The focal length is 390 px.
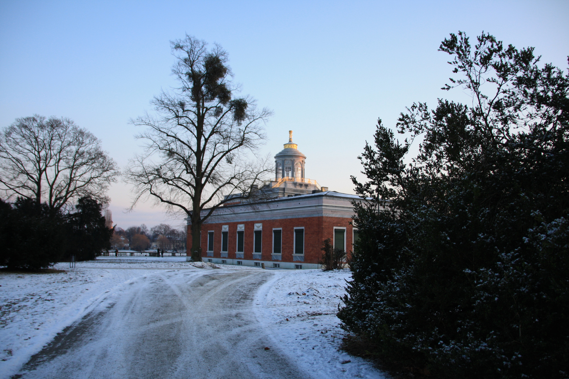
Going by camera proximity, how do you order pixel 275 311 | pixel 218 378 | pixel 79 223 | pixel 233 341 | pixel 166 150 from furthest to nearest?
pixel 79 223 > pixel 166 150 > pixel 275 311 > pixel 233 341 > pixel 218 378

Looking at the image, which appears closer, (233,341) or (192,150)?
(233,341)

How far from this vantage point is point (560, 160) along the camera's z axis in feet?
13.3

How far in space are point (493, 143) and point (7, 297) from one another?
1225cm

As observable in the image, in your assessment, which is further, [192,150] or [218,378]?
[192,150]

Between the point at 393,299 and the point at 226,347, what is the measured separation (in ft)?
10.3

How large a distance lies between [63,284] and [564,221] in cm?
1494

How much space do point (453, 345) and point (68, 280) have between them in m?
15.1

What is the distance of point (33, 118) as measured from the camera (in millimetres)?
36312

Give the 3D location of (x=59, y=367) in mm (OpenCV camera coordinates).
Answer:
(-3176, 2521, 5543)

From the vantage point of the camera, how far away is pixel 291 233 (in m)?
34.7

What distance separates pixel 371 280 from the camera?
6.14m

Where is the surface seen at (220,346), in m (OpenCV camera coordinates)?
(-1.08, 2.65, 6.60)

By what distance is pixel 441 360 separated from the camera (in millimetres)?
4062

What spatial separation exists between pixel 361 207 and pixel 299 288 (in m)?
8.10

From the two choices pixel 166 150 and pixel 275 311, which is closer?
pixel 275 311

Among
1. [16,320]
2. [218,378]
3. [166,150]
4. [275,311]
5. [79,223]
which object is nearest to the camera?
[218,378]

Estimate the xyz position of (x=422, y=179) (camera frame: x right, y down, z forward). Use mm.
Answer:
(2172, -158, 6191)

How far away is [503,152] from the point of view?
4.52m

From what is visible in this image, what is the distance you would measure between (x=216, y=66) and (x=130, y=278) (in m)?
17.7

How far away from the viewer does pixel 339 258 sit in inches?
846

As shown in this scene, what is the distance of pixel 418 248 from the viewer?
15.3 feet

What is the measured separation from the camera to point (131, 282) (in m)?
15.3
